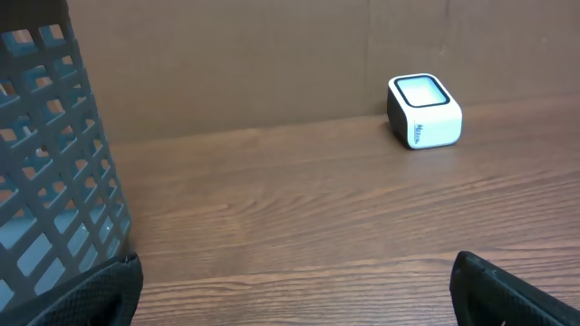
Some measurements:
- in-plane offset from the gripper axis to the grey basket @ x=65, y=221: left: 17.3 cm / down: 6.6 cm
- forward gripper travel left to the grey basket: 11.0 cm
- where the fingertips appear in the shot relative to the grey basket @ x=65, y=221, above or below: below
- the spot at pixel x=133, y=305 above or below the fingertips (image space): below
